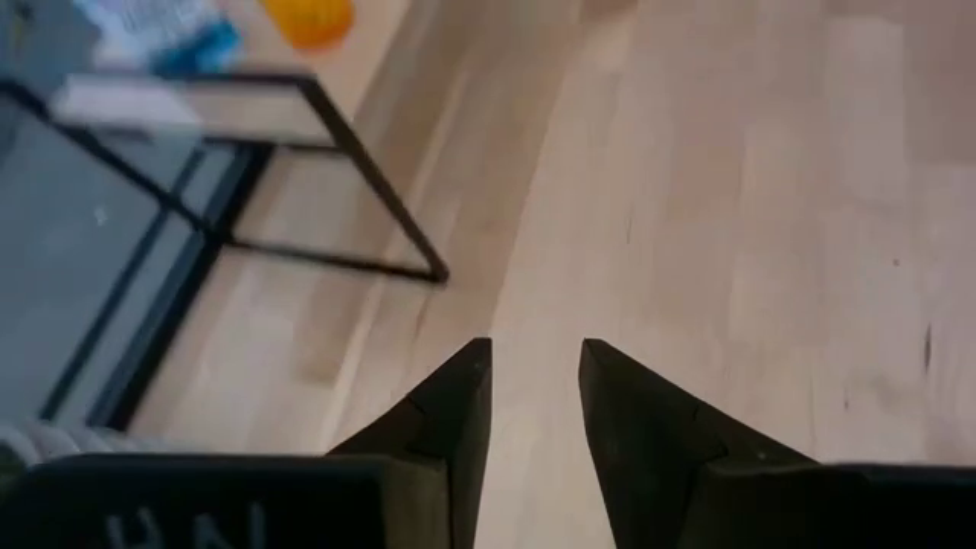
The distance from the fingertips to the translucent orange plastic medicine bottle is 23.6 centimeters.
